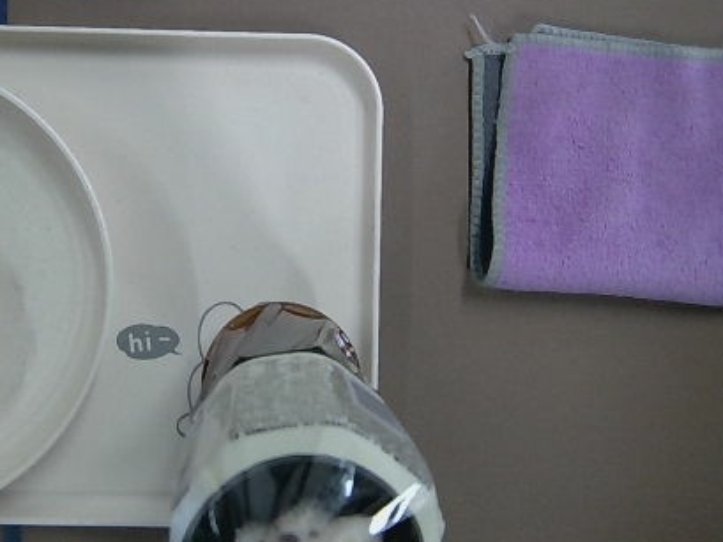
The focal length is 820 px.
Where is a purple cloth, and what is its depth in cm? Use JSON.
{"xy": [623, 165], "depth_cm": 36.9}
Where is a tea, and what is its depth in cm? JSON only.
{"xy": [299, 474], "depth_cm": 18.3}
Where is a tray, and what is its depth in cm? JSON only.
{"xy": [223, 165], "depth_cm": 37.6}
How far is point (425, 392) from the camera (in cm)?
37.8
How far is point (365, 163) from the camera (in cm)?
37.6
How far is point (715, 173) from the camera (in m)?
0.368
